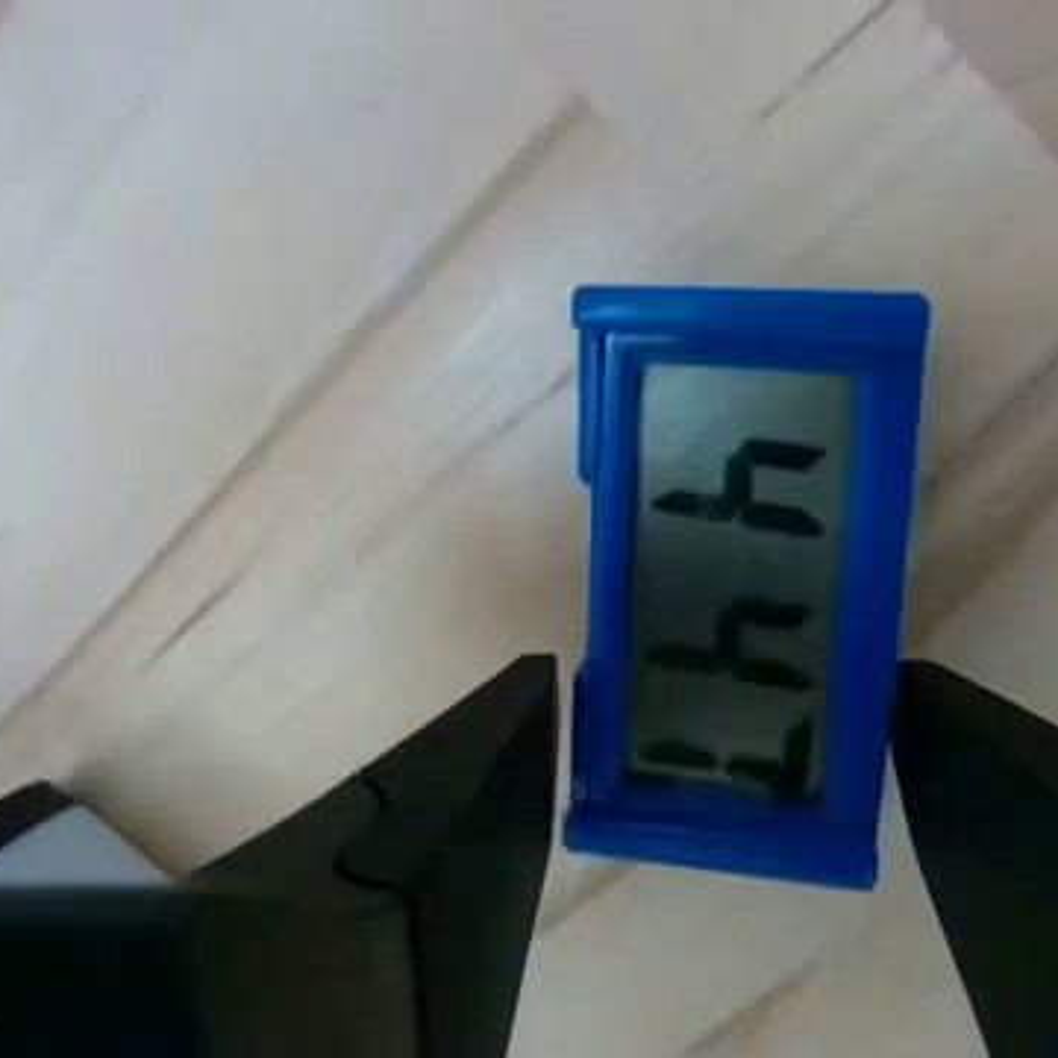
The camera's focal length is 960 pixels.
**real length of the blue clock (cm)? Tell me briefly.**
The object referred to as the blue clock is roughly 5.9 centimetres long.

**Hey, how wide's the blue clock (cm)? Tell me briefly.**
The blue clock is approximately 3.1 centimetres in width.

**Could you estimate how far the blue clock is from the camera (cm)? Tell me briefly.**
The blue clock is at a depth of 9.5 centimetres.

